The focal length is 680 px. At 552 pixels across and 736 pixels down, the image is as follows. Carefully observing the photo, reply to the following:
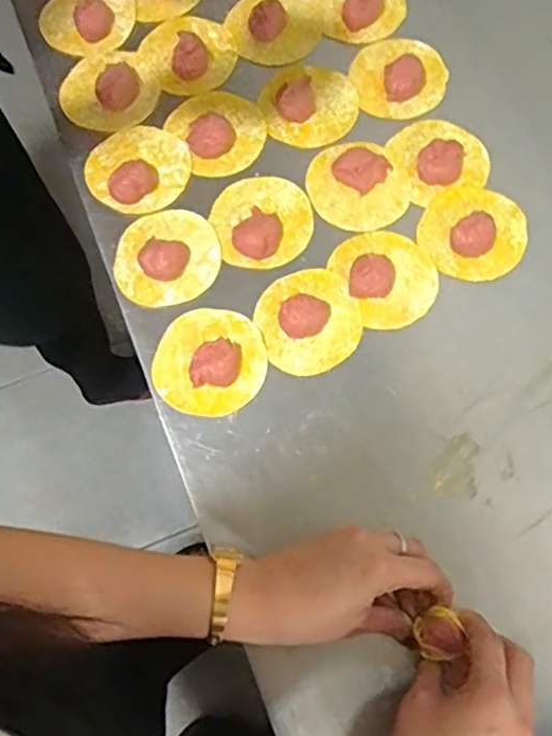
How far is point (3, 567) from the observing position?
32.6 centimetres

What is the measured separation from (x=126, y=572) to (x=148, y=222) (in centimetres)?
29.1

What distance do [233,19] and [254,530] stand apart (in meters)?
0.44

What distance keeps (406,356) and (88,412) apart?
916 mm

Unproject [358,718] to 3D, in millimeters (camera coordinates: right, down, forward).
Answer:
(55, 231, 454)

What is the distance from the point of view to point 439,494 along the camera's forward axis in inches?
19.17

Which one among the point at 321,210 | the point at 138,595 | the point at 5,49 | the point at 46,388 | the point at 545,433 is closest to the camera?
the point at 138,595

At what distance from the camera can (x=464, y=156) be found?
56.1cm

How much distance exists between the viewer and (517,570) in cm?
47.7

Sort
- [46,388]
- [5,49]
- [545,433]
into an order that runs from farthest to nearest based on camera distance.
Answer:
[46,388] → [5,49] → [545,433]

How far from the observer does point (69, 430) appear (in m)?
1.32

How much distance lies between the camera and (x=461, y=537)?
18.98 inches

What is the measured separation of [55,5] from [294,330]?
1.205ft

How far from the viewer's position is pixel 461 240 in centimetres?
53.1

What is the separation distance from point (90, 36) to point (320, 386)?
14.74 inches

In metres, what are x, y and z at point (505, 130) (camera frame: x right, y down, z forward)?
(0.195, -0.201, 0.569)

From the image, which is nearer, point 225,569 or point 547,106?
point 225,569

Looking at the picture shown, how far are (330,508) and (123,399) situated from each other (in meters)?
0.88

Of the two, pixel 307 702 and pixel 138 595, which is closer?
pixel 138 595

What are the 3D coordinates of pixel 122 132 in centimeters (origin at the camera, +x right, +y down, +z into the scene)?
(-13.0, -19.9, 57.2)

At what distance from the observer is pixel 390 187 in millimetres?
561

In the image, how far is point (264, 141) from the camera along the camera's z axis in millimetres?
570

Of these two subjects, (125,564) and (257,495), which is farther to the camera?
(257,495)
